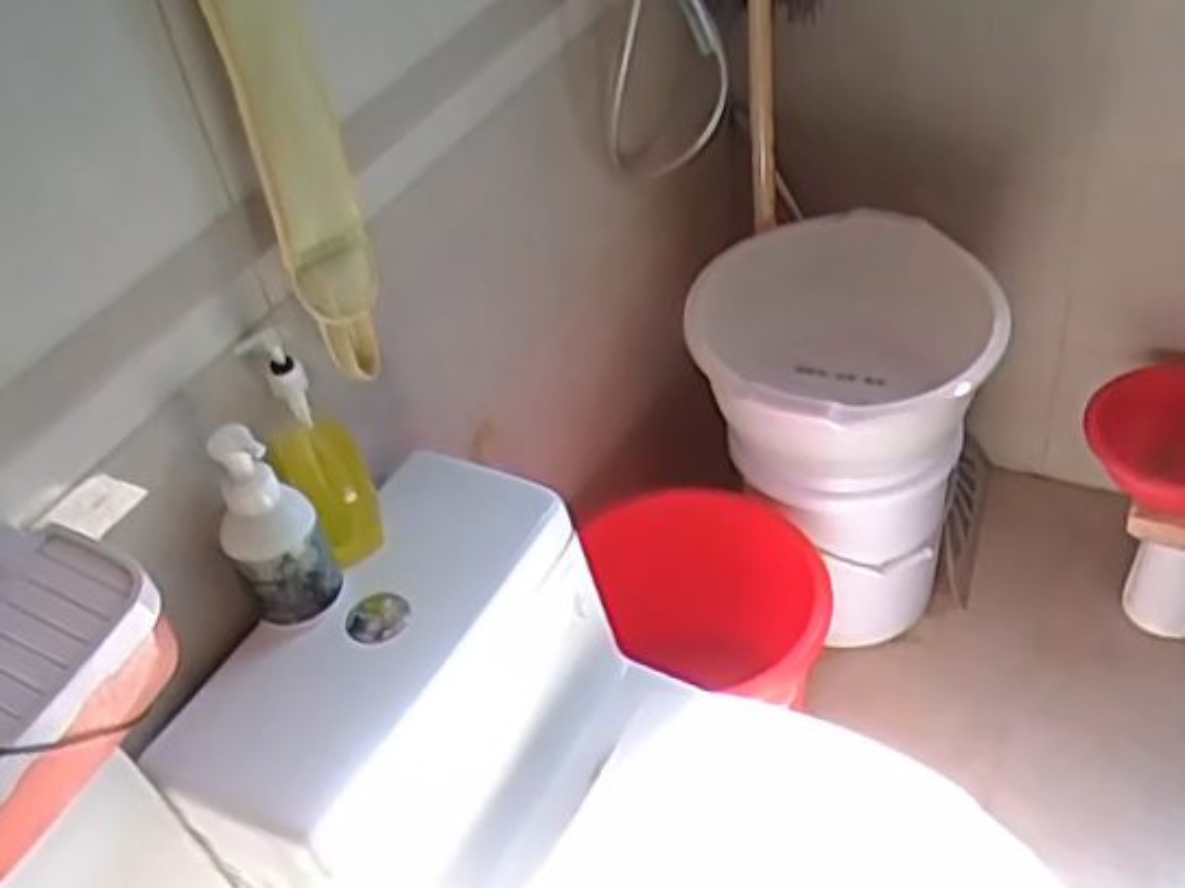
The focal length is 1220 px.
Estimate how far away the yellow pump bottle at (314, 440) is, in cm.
109.0
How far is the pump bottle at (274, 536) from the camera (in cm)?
104.7
